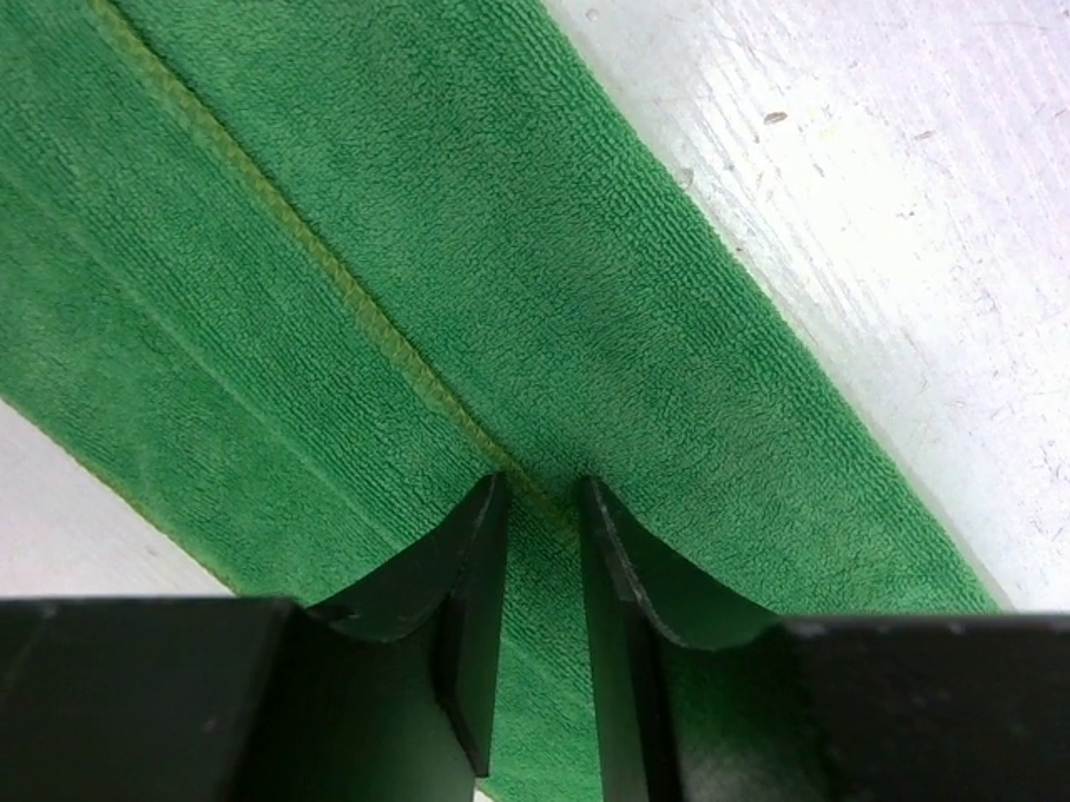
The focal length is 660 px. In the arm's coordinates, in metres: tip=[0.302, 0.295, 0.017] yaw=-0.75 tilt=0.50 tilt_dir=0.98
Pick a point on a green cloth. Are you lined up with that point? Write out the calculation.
Green cloth: pixel (346, 258)
Spot straight below the gripper: (544, 478)
Gap right in the image ~ -0.041 m
Gap up in the image ~ 0.051 m
Image right, in the arm's axes = (cos(yaw), sin(yaw)) = (cos(-0.75), sin(-0.75)) = (0.732, -0.682)
Image up, in the arm's axes = (-sin(yaw), cos(yaw)) = (0.682, 0.732)
Move = gap right * image right + gap up * image up = -0.041 * (0.732, -0.682) + 0.051 * (0.682, 0.732) = (0.005, 0.065) m
New position = tip + move = (0.302, 0.295) + (0.005, 0.065) = (0.307, 0.360) m
Length of the move = sqrt(0.005**2 + 0.065**2) = 0.065 m
Lined up (within 0.02 m)? 0.065 >= 0.02, so no
